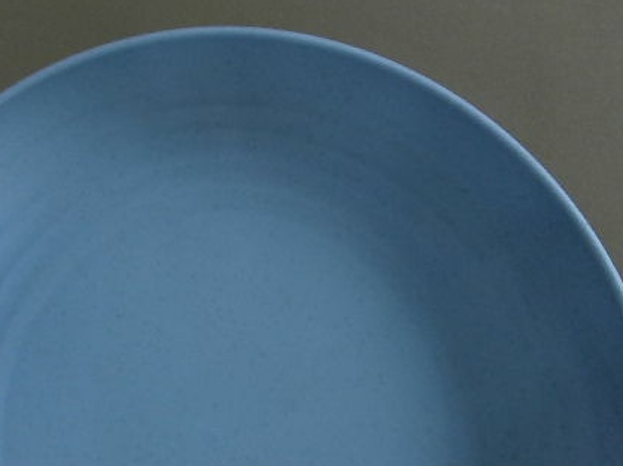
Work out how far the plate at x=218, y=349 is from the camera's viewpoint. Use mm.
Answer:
201 mm
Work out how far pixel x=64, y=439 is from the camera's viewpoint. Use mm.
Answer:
198 mm
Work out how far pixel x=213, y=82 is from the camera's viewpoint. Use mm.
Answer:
195 mm
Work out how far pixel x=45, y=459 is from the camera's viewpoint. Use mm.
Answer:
197 mm
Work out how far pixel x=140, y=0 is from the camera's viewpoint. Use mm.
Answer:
224 mm
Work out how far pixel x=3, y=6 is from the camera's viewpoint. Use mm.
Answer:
226 mm
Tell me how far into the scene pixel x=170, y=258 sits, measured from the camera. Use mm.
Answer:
205 mm
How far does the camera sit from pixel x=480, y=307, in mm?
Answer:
194 mm
